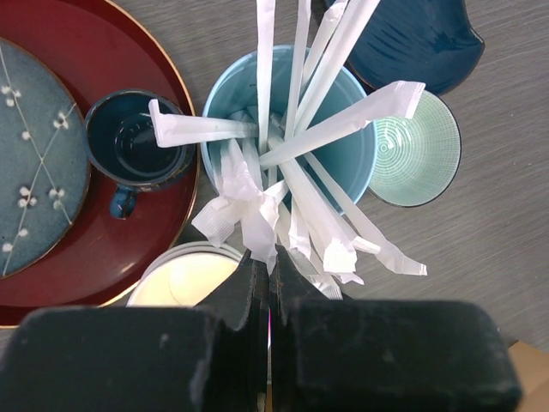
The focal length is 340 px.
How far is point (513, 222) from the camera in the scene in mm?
408

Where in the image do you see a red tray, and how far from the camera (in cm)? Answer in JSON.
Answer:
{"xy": [154, 51], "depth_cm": 30.3}

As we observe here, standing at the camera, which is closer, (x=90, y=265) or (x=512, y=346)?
(x=90, y=265)

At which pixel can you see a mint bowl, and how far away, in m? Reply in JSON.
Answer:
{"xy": [418, 150], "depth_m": 0.345}

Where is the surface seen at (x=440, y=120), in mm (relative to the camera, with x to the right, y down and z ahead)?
(161, -85, 327)

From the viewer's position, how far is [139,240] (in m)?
0.32

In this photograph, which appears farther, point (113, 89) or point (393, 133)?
point (393, 133)

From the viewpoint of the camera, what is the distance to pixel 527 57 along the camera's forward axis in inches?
15.71

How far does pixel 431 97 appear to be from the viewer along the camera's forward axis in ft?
1.04

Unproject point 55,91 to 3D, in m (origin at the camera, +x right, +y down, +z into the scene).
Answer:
(-0.186, -0.099, 0.282)

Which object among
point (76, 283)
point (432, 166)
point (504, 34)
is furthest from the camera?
point (504, 34)

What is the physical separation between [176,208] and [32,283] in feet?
0.48

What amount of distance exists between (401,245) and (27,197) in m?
0.37

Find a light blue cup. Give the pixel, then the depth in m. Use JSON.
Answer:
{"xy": [353, 176], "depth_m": 0.214}

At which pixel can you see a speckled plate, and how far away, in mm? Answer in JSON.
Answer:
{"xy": [34, 163], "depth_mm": 292}

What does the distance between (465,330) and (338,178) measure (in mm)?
199

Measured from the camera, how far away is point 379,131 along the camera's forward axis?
0.34 metres

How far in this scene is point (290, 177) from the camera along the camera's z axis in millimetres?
185

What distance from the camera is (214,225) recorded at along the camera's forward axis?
14.5 centimetres

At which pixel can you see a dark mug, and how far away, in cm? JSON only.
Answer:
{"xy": [137, 142], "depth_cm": 31.1}

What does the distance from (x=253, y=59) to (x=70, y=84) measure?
0.703 ft

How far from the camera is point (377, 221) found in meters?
0.37
